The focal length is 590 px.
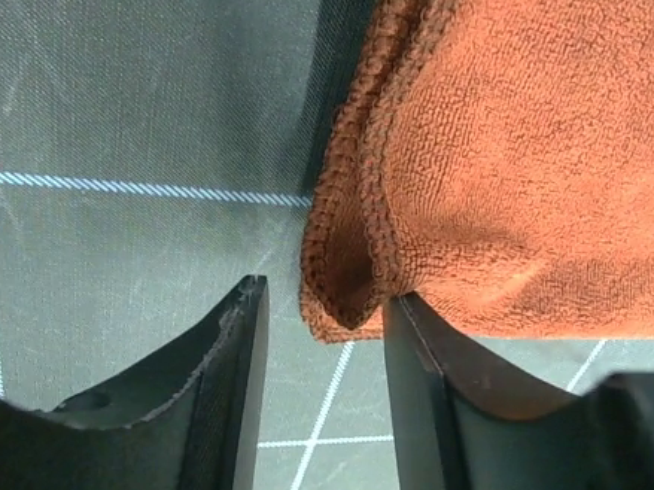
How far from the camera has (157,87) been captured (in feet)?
0.415

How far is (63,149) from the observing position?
0.429ft

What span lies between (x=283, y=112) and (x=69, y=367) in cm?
10.0

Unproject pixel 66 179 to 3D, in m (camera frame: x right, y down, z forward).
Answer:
(-0.060, -0.015, 0.136)

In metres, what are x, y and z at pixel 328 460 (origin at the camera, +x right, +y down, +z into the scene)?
(0.001, 0.085, 0.234)

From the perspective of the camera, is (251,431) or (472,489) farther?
(251,431)

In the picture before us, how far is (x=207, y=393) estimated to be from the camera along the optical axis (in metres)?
0.083

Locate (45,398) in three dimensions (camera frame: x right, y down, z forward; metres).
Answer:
(-0.085, 0.046, 0.179)

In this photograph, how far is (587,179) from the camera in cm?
15.5

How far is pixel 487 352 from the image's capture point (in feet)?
0.319

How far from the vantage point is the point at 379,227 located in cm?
13.3

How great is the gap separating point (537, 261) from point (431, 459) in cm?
10.0

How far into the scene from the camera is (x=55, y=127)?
0.127 meters

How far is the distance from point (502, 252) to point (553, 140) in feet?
0.106

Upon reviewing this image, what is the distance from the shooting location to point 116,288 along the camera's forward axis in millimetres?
159

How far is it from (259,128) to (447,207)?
50mm

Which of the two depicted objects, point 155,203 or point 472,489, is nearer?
point 472,489

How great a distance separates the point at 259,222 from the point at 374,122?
0.046 m

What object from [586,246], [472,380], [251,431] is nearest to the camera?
[472,380]

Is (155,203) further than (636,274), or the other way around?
(636,274)

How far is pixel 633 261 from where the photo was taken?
0.180 meters

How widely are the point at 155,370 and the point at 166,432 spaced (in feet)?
0.102

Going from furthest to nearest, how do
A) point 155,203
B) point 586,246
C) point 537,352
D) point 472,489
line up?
point 537,352, point 586,246, point 155,203, point 472,489
